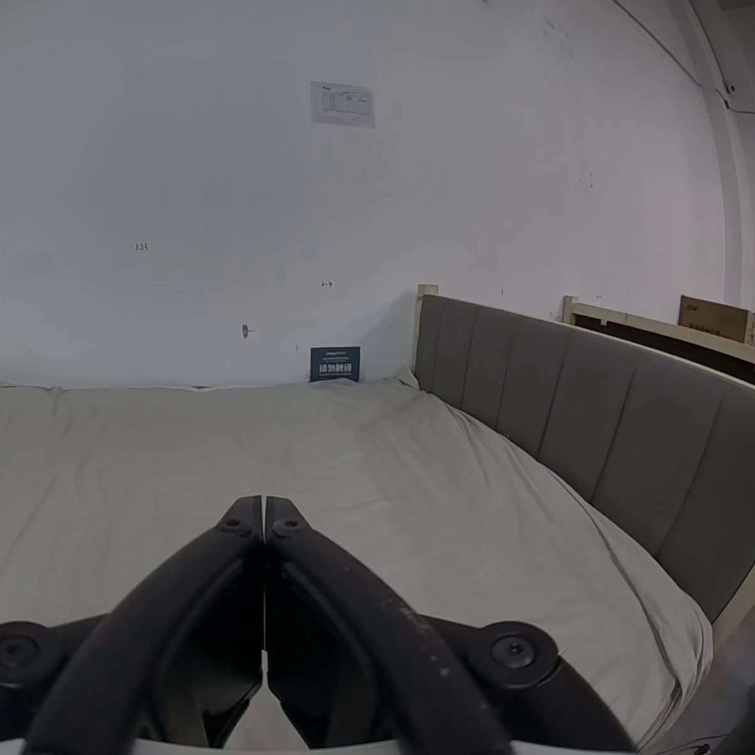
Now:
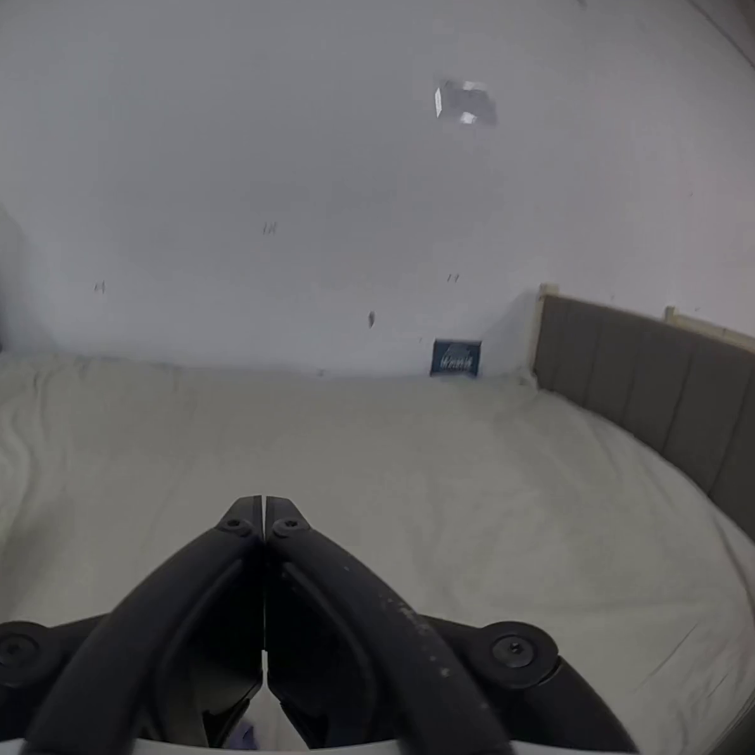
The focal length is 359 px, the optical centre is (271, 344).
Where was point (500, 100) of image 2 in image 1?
[382, 101]
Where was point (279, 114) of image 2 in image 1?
[152, 133]
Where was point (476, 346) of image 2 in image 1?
[355, 351]
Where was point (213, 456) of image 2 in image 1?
[74, 481]
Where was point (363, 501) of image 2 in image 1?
[202, 520]
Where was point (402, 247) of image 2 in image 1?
[273, 259]
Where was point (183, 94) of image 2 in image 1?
[63, 116]
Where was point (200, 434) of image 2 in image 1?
[67, 459]
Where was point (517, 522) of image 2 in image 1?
[357, 538]
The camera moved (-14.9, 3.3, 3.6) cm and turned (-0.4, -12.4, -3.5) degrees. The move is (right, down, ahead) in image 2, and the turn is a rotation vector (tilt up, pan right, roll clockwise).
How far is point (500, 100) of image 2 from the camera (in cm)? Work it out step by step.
In image 1: (382, 101)
Lens distortion: too large to triangulate
Depth: about 89.9 cm
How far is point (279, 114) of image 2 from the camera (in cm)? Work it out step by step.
In image 1: (152, 133)
Lens distortion: too large to triangulate
Depth: about 102.8 cm
